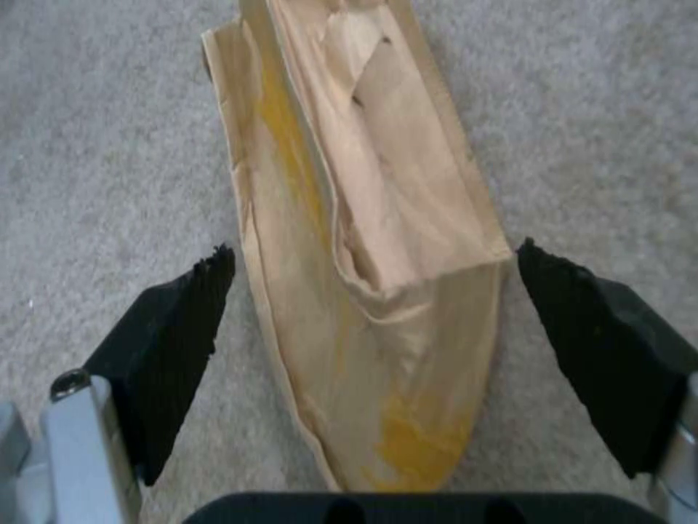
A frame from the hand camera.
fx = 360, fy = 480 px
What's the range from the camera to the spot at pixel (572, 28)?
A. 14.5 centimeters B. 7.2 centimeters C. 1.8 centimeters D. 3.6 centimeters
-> A.
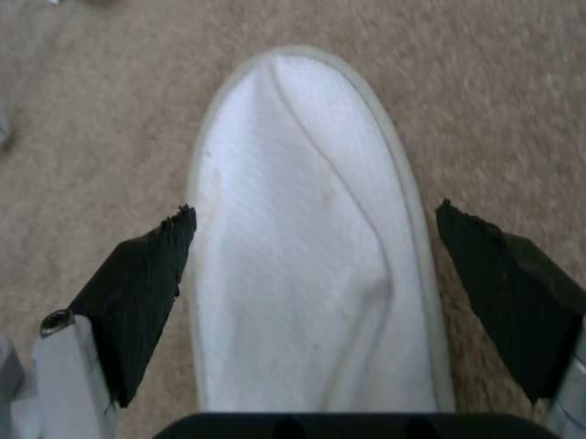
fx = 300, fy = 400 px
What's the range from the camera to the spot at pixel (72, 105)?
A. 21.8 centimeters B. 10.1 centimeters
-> A.
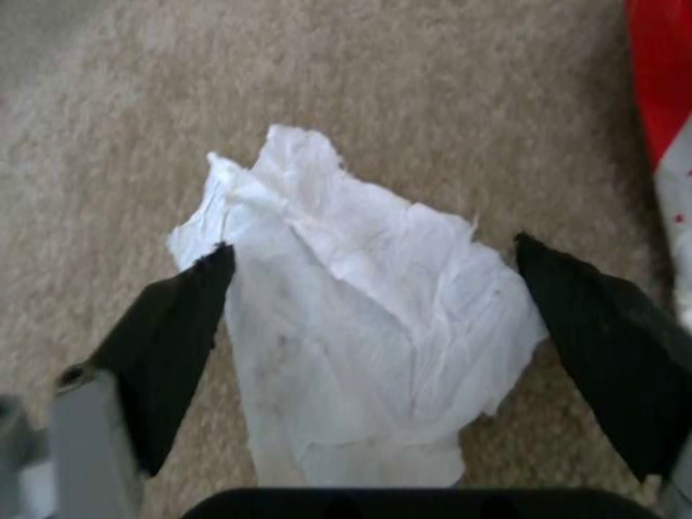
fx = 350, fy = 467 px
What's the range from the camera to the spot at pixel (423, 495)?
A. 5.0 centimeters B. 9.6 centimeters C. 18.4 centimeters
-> A.
